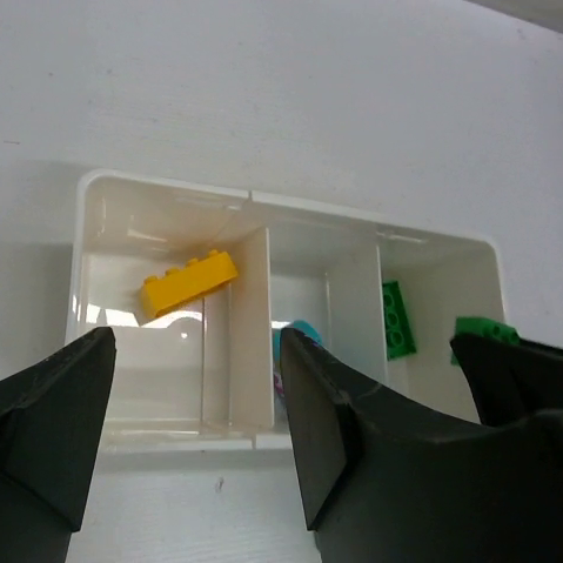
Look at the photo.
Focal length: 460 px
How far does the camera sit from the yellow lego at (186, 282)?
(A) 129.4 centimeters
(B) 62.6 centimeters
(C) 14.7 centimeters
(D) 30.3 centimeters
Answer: D
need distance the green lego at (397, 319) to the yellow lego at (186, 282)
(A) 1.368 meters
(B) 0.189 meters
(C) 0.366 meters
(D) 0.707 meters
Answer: B
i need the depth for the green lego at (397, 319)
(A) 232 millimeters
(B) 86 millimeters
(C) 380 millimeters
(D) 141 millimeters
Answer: C
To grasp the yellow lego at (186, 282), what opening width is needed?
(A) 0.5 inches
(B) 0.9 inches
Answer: B
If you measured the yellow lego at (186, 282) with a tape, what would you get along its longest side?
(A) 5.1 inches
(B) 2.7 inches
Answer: B
